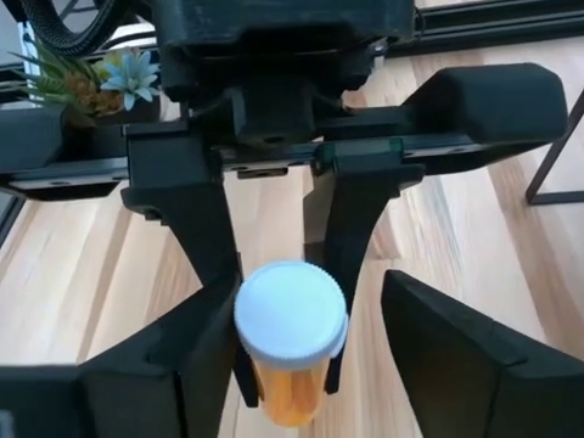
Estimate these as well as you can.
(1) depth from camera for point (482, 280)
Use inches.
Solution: 12.4 in
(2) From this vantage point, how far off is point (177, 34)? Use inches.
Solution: 3.0 in
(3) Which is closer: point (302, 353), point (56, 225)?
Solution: point (302, 353)
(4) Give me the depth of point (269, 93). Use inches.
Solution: 4.3 in
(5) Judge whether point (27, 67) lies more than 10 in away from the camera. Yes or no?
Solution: yes
